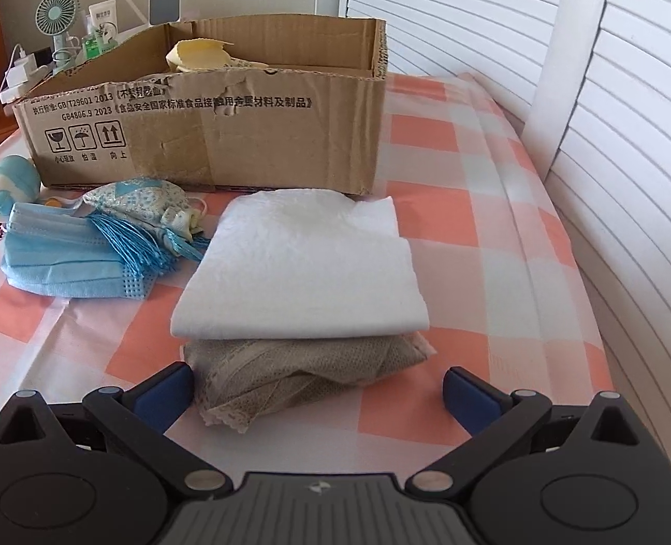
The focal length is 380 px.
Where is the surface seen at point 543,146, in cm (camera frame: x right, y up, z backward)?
(20.0, 12.1, -31.6)

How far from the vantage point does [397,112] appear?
0.326m

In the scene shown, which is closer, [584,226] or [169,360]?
[169,360]

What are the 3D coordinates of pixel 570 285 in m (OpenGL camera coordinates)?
(0.136, -0.007, -0.192)

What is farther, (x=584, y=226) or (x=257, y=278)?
(x=584, y=226)

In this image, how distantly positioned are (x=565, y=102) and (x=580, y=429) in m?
0.319

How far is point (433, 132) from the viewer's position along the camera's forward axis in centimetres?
30.4

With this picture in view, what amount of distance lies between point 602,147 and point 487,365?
233 mm

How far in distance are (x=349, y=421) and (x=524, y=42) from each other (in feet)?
1.412

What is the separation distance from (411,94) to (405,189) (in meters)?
0.178

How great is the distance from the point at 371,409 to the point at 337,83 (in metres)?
0.151

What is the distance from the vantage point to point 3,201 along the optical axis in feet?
0.606

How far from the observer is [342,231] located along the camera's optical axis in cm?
17.7

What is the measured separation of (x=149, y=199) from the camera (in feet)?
0.604

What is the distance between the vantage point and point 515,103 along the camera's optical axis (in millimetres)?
388

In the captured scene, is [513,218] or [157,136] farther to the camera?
[513,218]

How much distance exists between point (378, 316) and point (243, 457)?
0.071 meters

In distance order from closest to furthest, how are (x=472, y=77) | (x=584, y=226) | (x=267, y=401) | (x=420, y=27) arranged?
(x=267, y=401) < (x=584, y=226) < (x=472, y=77) < (x=420, y=27)

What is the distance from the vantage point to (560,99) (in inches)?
11.02

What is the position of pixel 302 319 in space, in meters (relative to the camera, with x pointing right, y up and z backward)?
(-0.012, -0.017, -0.137)

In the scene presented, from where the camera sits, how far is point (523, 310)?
178mm

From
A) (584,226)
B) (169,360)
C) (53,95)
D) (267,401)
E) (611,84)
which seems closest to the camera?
(267,401)

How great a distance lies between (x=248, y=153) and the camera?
0.209m
